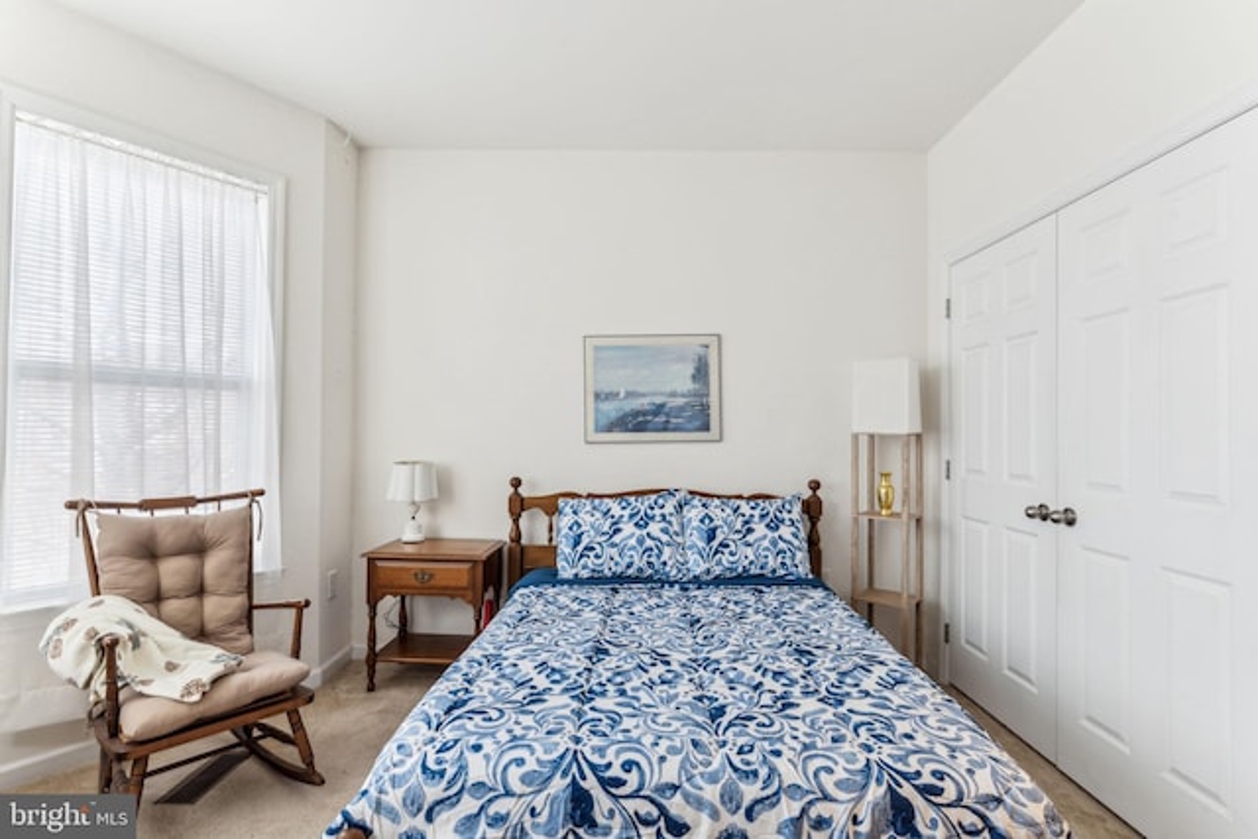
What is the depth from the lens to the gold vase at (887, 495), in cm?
324.0
